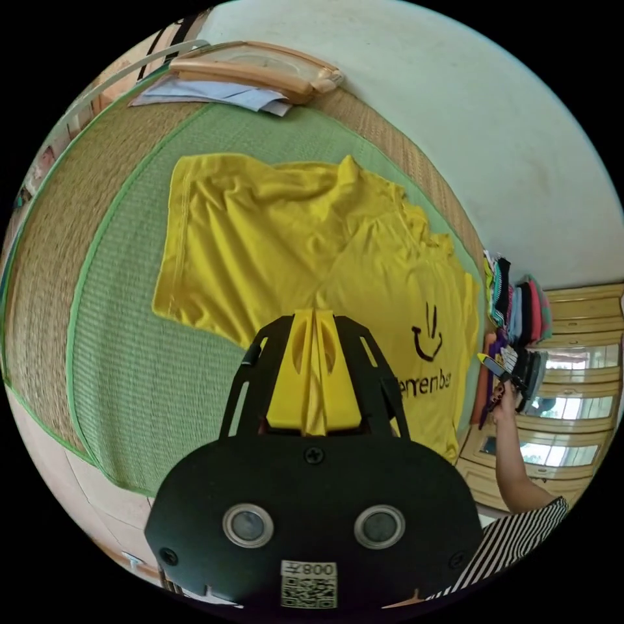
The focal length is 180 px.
### Is the spot at x=474, y=357 out past 90 centimeters from the camera? Reply YES or NO.
NO

### Is the spot at x=186, y=268 out past 28 centimeters from the camera? Reply YES or NO.
NO

### Is the spot at x=173, y=257 out past 20 centimeters from the camera? Reply YES or NO.
NO

### Is the spot at x=175, y=359 out past 7 centimeters from the camera? Reply YES or NO.
YES

### Is the spot at x=349, y=404 out past 3 centimeters from the camera? Reply YES or NO.
YES

### Is the spot at x=343, y=175 out past 10 centimeters from the camera? Reply YES or NO.
YES

